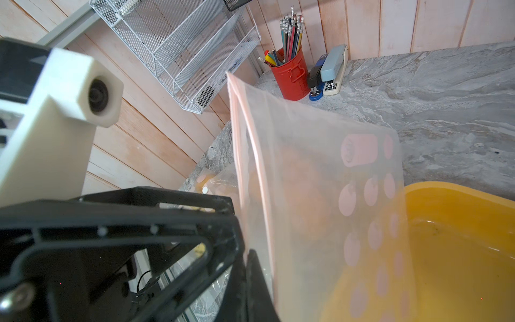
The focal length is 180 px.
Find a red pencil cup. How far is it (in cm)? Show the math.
Location: (290, 74)
Opposite edges: (287, 62), (303, 97)
Apparent span = √((303 - 287)² + (97 - 62)²) = 38 px
Physical span ≈ 11.0 cm
Distance = focal length × physical span / apparent span = 180 × 11.0 / 38 = 52.1 cm
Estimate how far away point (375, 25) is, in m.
0.45
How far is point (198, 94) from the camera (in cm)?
53.4
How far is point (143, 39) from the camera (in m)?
0.49
